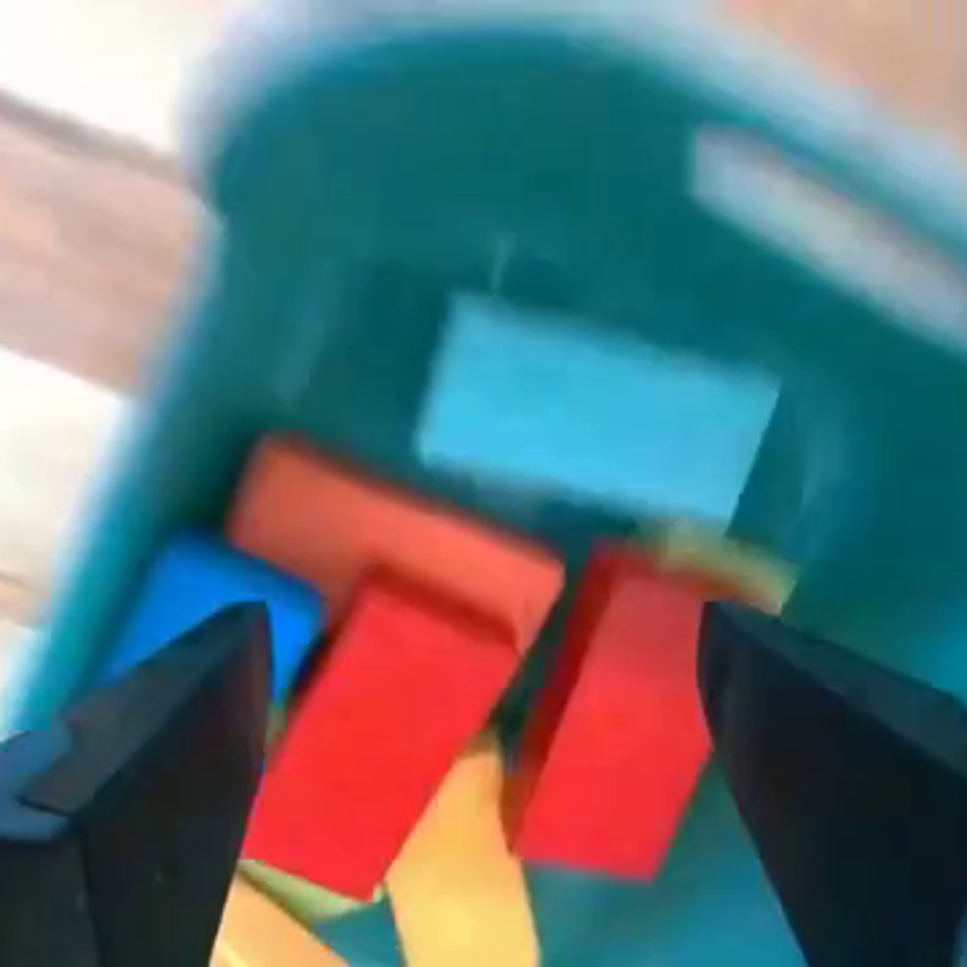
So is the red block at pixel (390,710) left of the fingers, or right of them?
Left.

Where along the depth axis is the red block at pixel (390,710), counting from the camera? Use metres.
0.16 m.

